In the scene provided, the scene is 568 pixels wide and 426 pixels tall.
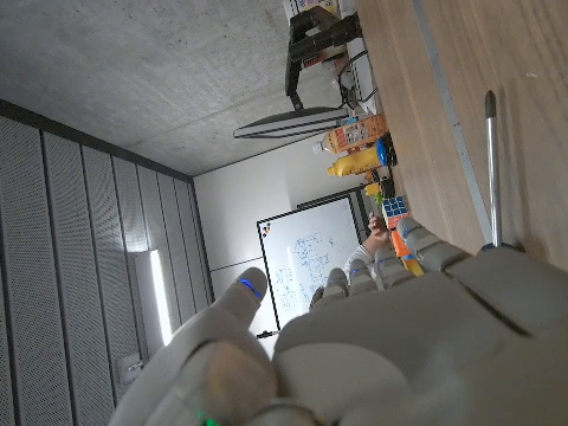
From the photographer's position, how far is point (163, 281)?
6.489 feet

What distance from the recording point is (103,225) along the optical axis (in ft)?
5.455

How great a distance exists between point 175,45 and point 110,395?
1639 mm

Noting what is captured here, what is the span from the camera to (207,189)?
101.26 inches

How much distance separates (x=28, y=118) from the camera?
145.3 cm

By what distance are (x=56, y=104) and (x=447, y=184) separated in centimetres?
185.3

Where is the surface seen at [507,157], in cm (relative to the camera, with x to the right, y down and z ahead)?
(15.9, -3.6, 17.5)

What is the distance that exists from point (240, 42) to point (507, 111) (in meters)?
1.373

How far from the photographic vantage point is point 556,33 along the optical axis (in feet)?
0.393

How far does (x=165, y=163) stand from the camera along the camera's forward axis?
226.5 cm

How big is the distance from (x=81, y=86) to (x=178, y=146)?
2.321 feet

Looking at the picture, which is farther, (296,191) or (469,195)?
(296,191)

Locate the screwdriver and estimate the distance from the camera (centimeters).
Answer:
[491, 166], 17.5 centimeters

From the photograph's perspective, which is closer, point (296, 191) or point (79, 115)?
point (79, 115)

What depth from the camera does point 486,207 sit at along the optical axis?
216mm

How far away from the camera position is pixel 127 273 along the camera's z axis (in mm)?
1717

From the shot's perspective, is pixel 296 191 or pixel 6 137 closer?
pixel 6 137

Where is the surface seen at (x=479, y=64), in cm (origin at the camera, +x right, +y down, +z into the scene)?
(14.3, -9.9, 18.4)
